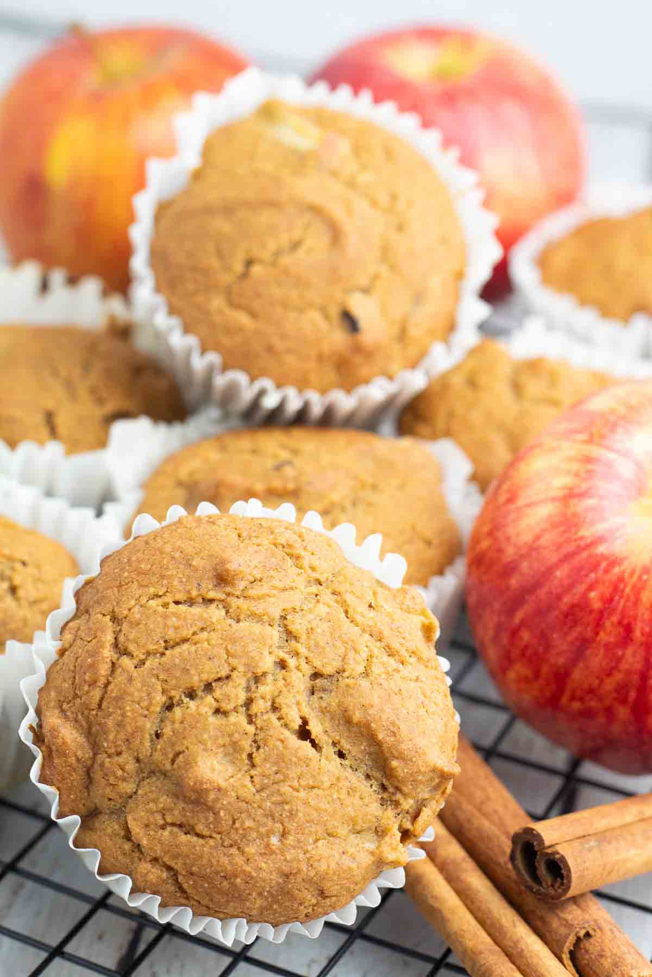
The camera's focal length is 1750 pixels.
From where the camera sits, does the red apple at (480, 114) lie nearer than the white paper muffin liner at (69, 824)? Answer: nope
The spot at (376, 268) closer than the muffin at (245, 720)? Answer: nope
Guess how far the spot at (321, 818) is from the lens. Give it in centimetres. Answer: I'd say 26.4 centimetres.
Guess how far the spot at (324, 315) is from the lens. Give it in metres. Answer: The spot at (324, 315) sits about 0.345 metres away.
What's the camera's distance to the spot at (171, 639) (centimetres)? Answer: It's 27.2 centimetres away.
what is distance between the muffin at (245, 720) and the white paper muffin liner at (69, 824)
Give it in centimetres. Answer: Straight line: 3.4 centimetres.
